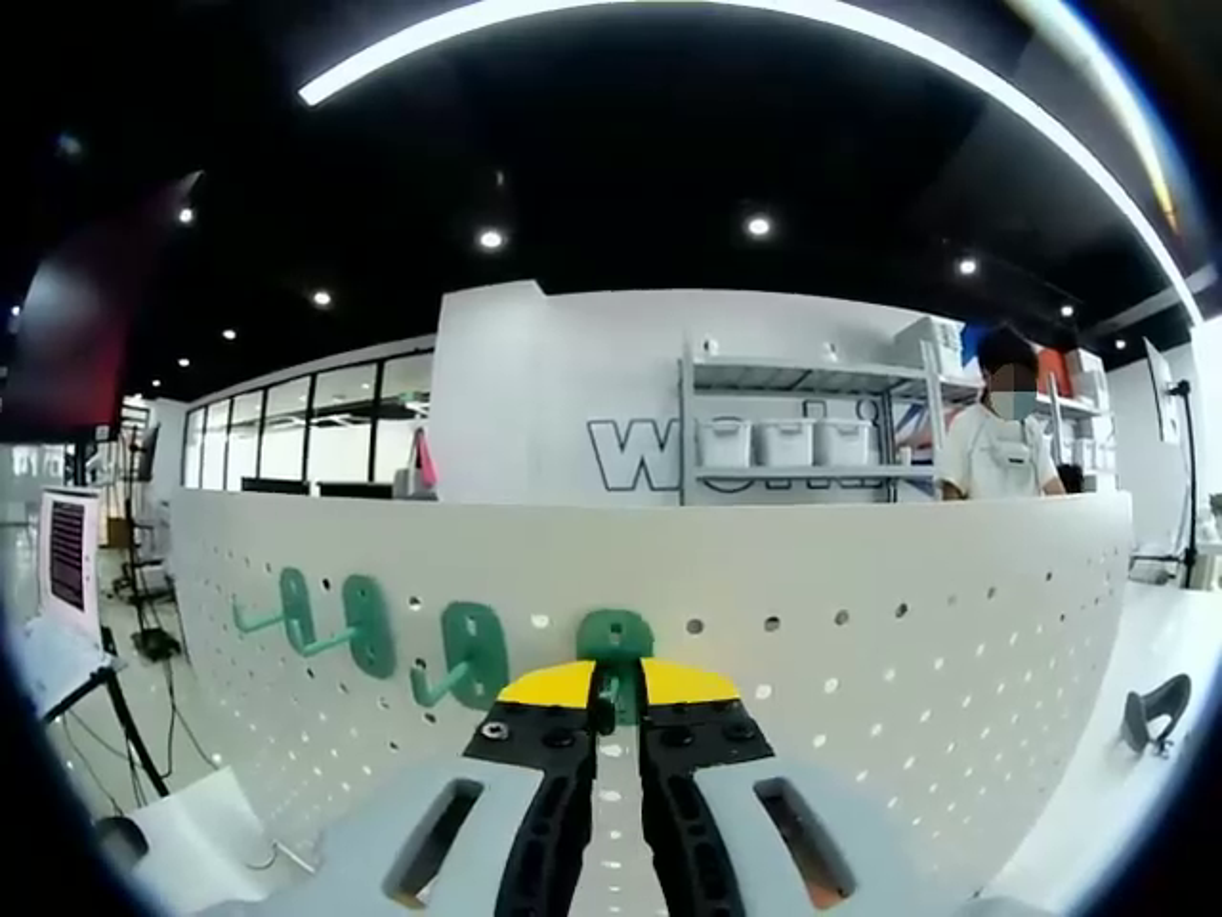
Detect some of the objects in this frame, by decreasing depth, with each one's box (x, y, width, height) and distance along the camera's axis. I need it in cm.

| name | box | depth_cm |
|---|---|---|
| black monitor | [319, 481, 74, 20] | 305.9 |
| grey metal shelf | [693, 357, 233, 40] | 213.4 |
| white storage bin | [697, 418, 55, 50] | 196.2 |
| white storage bin | [754, 418, 57, 50] | 192.0 |
| white storage bin | [894, 317, 70, 61] | 187.7 |
| white storage bin | [811, 418, 62, 48] | 186.1 |

